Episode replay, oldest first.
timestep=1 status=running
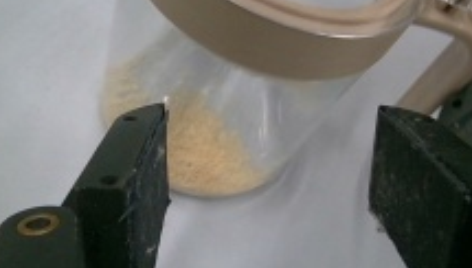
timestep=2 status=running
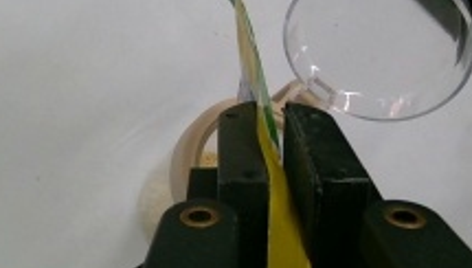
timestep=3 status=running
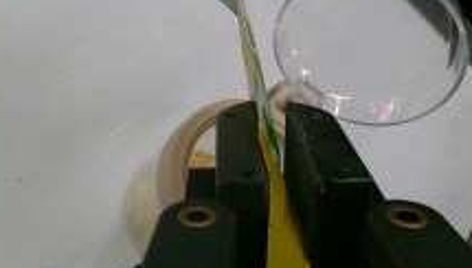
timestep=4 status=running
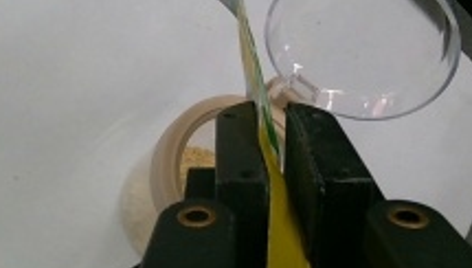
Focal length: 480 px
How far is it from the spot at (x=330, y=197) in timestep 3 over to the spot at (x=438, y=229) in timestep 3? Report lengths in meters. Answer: ~0.018 m
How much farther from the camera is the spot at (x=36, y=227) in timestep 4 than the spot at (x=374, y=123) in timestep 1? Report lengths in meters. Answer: 0.038 m
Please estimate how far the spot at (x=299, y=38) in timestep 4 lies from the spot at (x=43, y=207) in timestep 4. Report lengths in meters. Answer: ~0.170 m
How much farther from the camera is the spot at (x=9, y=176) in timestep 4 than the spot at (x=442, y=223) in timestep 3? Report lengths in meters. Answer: 0.191 m
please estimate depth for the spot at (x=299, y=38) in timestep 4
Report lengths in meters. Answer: ~0.214 m
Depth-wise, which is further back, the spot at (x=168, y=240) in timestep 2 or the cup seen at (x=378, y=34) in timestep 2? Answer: the cup seen at (x=378, y=34) in timestep 2
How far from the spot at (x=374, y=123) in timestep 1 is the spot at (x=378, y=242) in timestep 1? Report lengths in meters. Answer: ~0.058 m
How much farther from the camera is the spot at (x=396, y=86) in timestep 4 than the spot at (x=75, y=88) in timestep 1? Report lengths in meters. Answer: 0.028 m
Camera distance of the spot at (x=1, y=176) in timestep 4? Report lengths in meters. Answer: ~0.262 m
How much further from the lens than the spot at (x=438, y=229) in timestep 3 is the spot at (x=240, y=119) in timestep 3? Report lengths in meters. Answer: ~0.042 m
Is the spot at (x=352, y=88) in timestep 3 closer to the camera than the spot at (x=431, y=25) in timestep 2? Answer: no
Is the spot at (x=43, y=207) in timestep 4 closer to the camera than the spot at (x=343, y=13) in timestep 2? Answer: no
